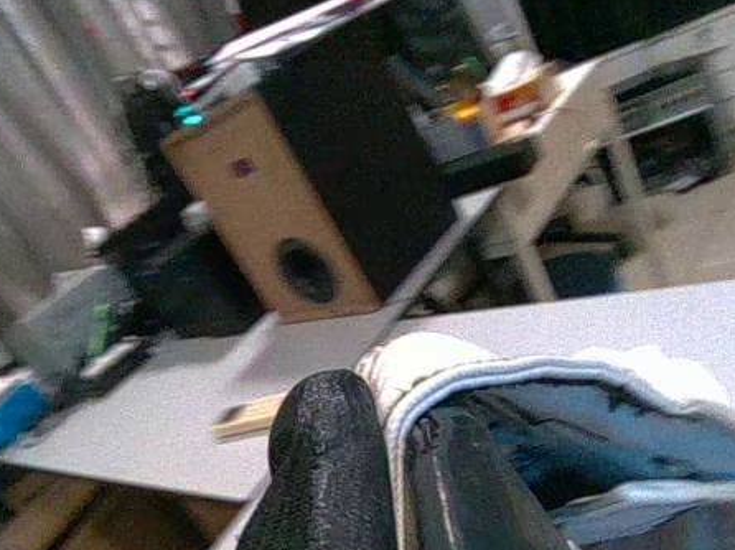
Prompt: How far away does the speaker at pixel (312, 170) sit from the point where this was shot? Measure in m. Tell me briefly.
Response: From where the picture was taken, the speaker at pixel (312, 170) is about 0.824m away.

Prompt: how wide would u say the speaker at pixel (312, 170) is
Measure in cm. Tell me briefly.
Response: In reality, the speaker at pixel (312, 170) is 31.1cm wide.

